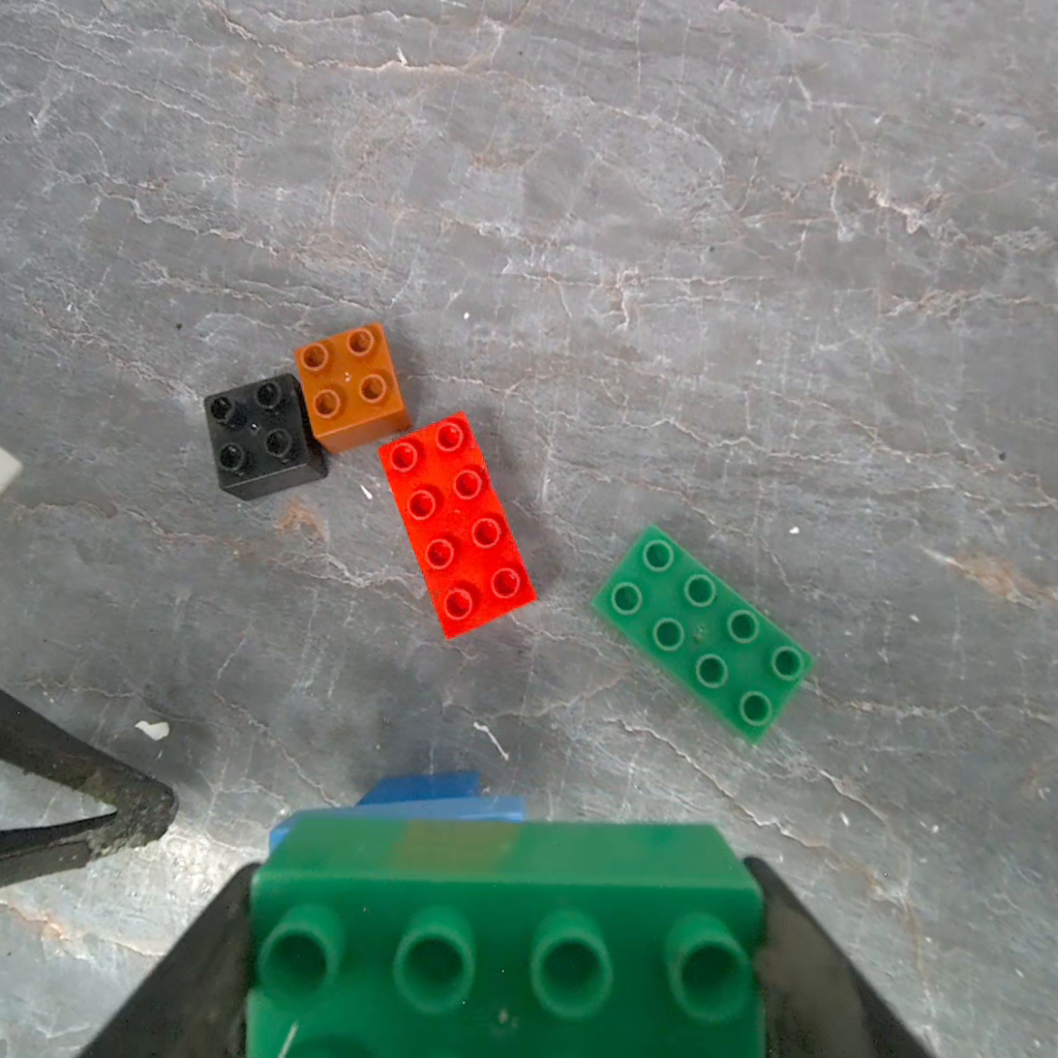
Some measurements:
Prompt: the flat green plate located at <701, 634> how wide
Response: It measures about 3.1 centimetres.

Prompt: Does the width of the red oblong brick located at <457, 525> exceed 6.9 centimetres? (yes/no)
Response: No.

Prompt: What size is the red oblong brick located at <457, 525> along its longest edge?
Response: 6.3 centimetres or so.

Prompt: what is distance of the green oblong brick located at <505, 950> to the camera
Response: Depth: 8.0 centimetres.

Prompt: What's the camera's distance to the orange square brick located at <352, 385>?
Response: I'd say 22.0 centimetres.

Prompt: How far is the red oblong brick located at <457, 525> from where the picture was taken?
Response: About 21.1 centimetres.

